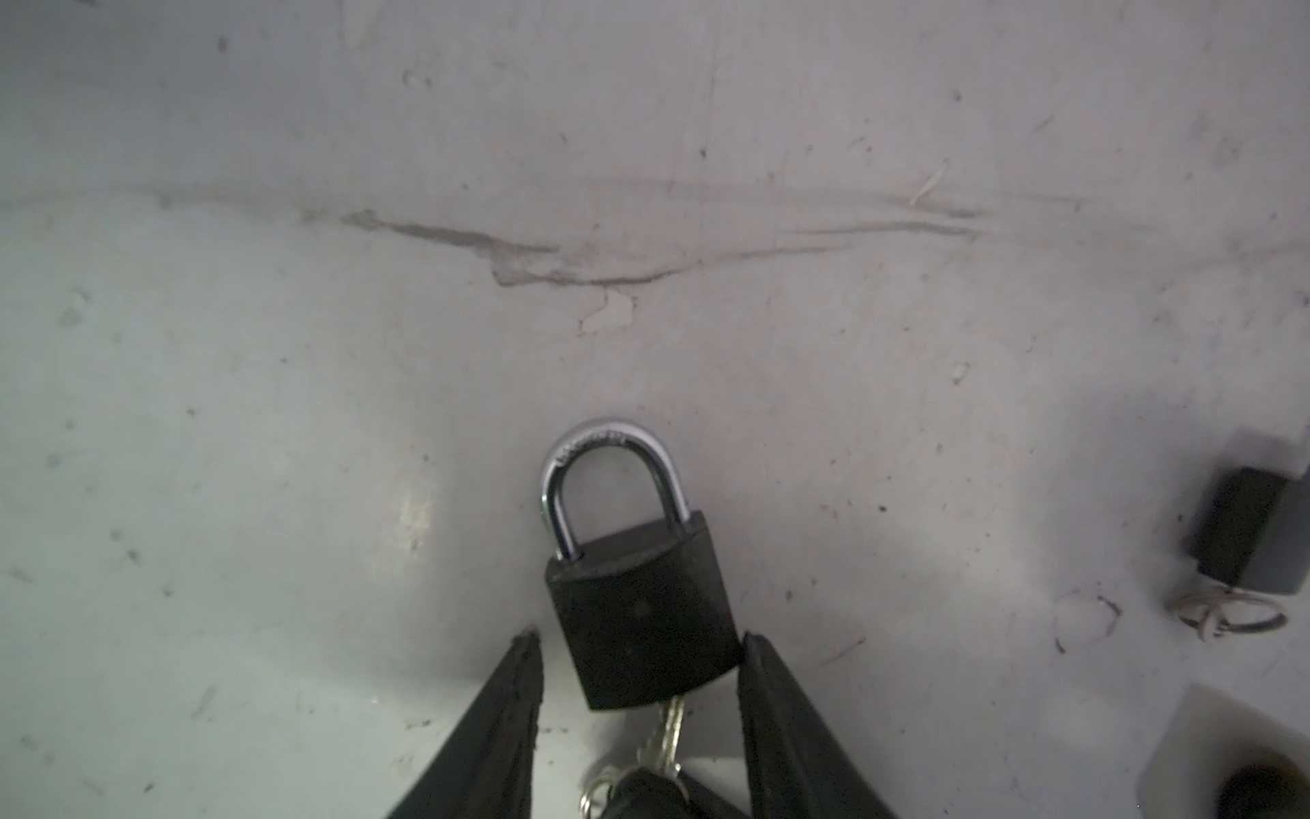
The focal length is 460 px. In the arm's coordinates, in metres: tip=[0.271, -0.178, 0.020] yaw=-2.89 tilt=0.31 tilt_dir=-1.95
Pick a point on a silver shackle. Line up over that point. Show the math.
Silver shackle: at (613, 454)
Spot straight below the gripper: (639, 670)
Offset right in the image ≈ -0.004 m
Offset up in the image ≈ 0.041 m
Image right, in the arm's axes = (cos(yaw), sin(yaw)) = (cos(-2.89), sin(-2.89)) = (-0.969, -0.249)
Image up, in the arm's axes = (-sin(yaw), cos(yaw)) = (0.249, -0.969)
Move = offset right × image right + offset up × image up = -0.004 × (-0.969, -0.249) + 0.041 × (0.249, -0.969) = (0.014, -0.039) m
Target = tip + move = (0.271, -0.178) + (0.014, -0.039) = (0.285, -0.217) m
Length of the move = √(0.014² + (-0.039)²) = 0.041 m
Lined up before moving (within 0.02 m)? 0.041 ≥ 0.02, so no
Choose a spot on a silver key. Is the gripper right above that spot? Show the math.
Silver key: at (669, 731)
Spot straight below the gripper: (639, 670)
Offset right in the image ≈ 0.007 m
Offset up in the image ≈ -0.018 m
Image right, in the arm's axes = (cos(yaw), sin(yaw)) = (cos(-2.89), sin(-2.89)) = (-0.969, -0.249)
Image up, in the arm's axes = (-sin(yaw), cos(yaw)) = (0.249, -0.969)
Move = offset right × image right + offset up × image up = 0.007 × (-0.969, -0.249) + (-0.018) × (0.249, -0.969) = (-0.011, 0.016) m
Target = tip + move = (0.271, -0.178) + (-0.011, 0.016) = (0.260, -0.162) m
Length of the move = √((-0.011)² + 0.016²) = 0.019 m
Lined up (within 0.02 m)? 0.019 < 0.02, so yes
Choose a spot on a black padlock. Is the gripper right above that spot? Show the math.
Black padlock: at (638, 616)
Spot straight below the gripper: (639, 670)
Offset right in the image ≈ -0.001 m
Offset up in the image ≈ 0.015 m
Image right, in the arm's axes = (cos(yaw), sin(yaw)) = (cos(-2.89), sin(-2.89)) = (-0.969, -0.249)
Image up, in the arm's axes = (-sin(yaw), cos(yaw)) = (0.249, -0.969)
Move = offset right × image right + offset up × image up = -0.001 × (-0.969, -0.249) + 0.015 × (0.249, -0.969) = (0.005, -0.014) m
Target = tip + move = (0.271, -0.178) + (0.005, -0.014) = (0.276, -0.192) m
Length of the move = √(0.005² + (-0.014)²) = 0.015 m
Lined up (within 0.02 m)? 0.015 < 0.02, so yes
